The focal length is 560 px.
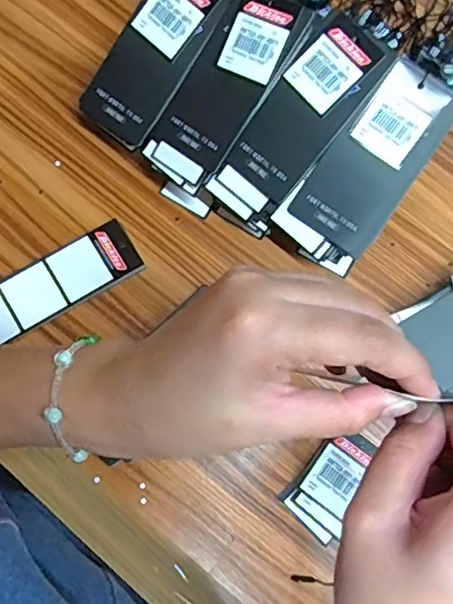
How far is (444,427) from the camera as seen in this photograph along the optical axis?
8.23 inches

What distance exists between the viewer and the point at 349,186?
0.342 meters

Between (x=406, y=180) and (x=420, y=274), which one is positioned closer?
(x=406, y=180)

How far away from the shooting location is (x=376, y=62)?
33.0 centimetres

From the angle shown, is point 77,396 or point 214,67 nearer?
point 77,396

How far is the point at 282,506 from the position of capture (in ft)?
1.116

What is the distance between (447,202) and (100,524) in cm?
30.8

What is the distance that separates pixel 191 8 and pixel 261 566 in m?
0.341

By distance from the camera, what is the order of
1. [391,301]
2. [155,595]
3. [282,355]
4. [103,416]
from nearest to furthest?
[282,355] → [103,416] → [155,595] → [391,301]

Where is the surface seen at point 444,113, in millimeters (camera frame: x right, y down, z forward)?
(127, -110, 332)

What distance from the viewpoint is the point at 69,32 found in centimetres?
41.3

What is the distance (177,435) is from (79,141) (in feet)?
0.841

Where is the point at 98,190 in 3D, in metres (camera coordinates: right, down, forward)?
(-0.087, -0.076, 0.382)

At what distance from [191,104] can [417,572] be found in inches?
11.21

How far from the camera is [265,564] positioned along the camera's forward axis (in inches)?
13.12

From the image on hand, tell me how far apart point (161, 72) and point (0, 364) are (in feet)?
0.683

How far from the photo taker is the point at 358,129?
33.6 cm

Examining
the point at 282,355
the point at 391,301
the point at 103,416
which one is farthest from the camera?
the point at 391,301

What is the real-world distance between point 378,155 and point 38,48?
0.257 m

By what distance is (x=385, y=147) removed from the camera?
336 mm

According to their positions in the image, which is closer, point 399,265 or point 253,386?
point 253,386

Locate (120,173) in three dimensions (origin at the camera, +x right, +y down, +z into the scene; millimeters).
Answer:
(-73, -89, 387)

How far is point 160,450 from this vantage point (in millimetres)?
219
